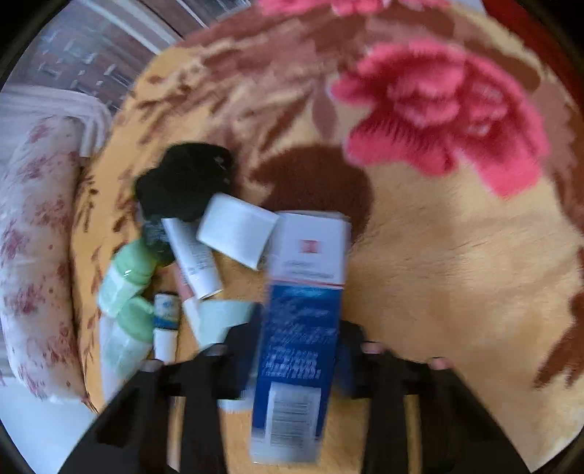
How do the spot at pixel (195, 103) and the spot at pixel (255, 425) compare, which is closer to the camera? The spot at pixel (255, 425).
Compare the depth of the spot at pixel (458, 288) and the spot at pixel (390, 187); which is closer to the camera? The spot at pixel (458, 288).
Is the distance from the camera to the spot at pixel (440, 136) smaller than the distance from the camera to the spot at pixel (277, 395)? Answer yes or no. No.
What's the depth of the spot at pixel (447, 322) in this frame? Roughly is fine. 10 cm.
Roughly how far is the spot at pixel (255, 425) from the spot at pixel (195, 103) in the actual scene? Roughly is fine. 31 cm.
